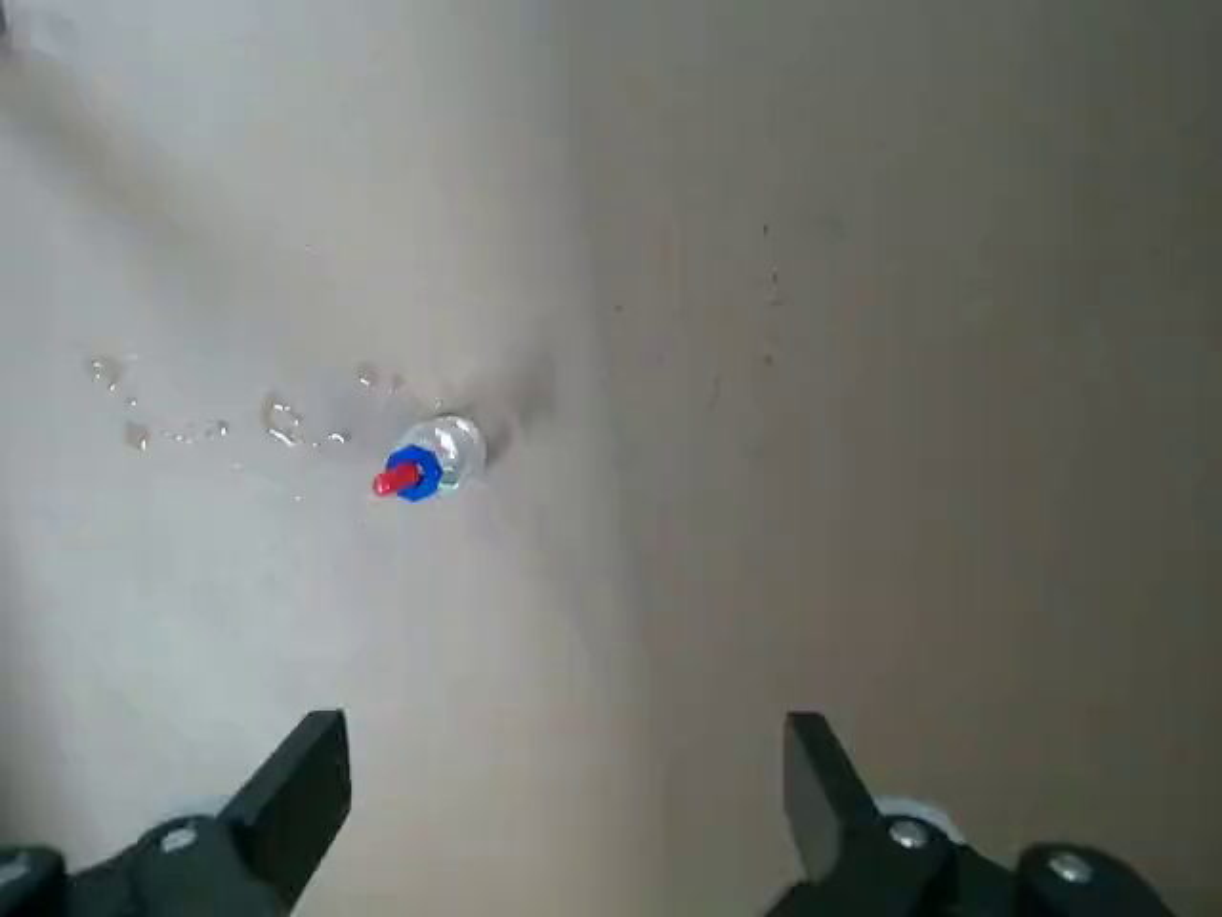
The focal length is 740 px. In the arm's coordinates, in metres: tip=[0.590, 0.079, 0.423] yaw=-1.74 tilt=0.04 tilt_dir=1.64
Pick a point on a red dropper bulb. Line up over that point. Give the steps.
Red dropper bulb: pixel (396, 478)
Going straight down, the gripper lands at: (625, 464)
Offset right in the picture ≈ -0.139 m
Offset up in the picture ≈ 0.008 m
Picture right, in the arm's axes = (cos(yaw), sin(yaw)) = (cos(-1.74), sin(-1.74)) = (-0.168, -0.986)
Picture up, in the arm's axes = (-sin(yaw), cos(yaw)) = (0.986, -0.168)
Move = offset right · picture right + offset up · picture up = -0.139 · (-0.168, -0.986) + 0.008 · (0.986, -0.168) = (0.031, 0.136) m
Goal = tip + move = (0.590, 0.079) + (0.031, 0.136) = (0.621, 0.215) m
Distance to move = √(0.031² + 0.136²) = 0.139 m
Lined up to begin with (within 0.02 m)? 0.139 ≥ 0.02, so no
